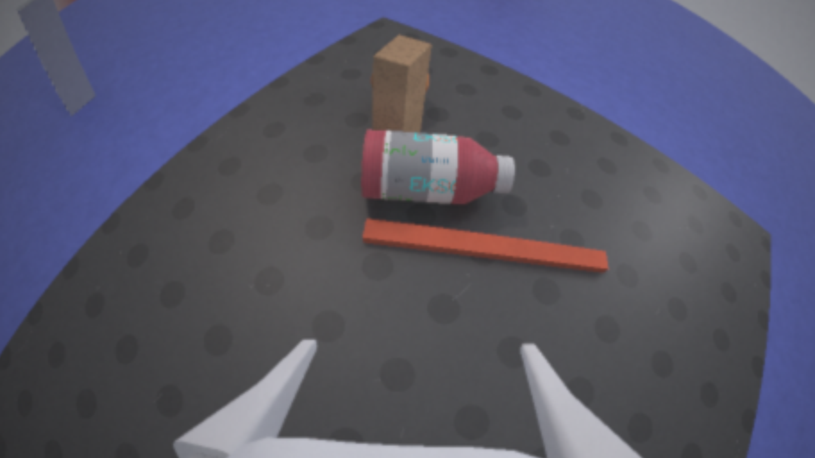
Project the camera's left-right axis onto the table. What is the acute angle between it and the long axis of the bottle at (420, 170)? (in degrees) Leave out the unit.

2

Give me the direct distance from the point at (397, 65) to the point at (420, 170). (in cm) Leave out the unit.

8.0

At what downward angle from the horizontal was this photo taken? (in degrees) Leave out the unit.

56

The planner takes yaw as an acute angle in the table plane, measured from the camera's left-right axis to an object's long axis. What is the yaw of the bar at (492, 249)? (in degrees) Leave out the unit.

6

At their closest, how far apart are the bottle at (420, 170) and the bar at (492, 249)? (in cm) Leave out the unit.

1.7

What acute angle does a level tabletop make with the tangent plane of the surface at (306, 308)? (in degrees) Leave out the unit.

0

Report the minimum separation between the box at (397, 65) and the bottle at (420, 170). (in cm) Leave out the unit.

0.6

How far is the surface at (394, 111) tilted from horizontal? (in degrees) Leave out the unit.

90

